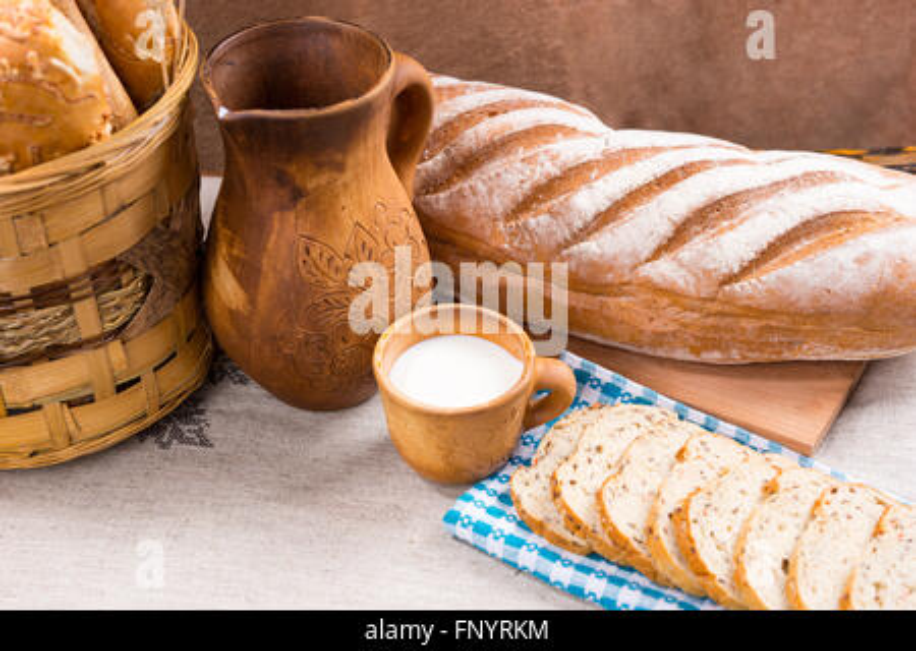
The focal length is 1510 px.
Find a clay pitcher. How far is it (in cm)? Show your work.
Location: (312, 198)
Edge pixels: (296, 405), (324, 19)
Size in pixels = sqrt((324 - 296)^2 + (405 - 19)^2) = 387 px
Real size: about 21.9 cm
Distance = focal length * real size / size in pixels = 1510 * 21.9 / 387 = 85.4 cm
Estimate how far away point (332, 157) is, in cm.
81.5
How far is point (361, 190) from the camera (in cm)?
84.2
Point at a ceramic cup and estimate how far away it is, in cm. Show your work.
Location: (475, 424)
Edge pixels: (385, 409), (575, 381)
Size in pixels = sqrt((575 - 385)^2 + (409 - 381)^2) = 192 px
Real size: about 10.8 cm
Distance = focal length * real size / size in pixels = 1510 * 10.8 / 192 = 84.9 cm
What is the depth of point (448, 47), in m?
1.21
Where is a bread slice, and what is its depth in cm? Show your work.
Location: (674, 493)
Edge pixels: (662, 574), (711, 434)
Size in pixels = sqrt((711 - 662)^2 + (574 - 434)^2) = 148 px
Real size: about 8.2 cm
Distance = focal length * real size / size in pixels = 1510 * 8.2 / 148 = 83.7 cm
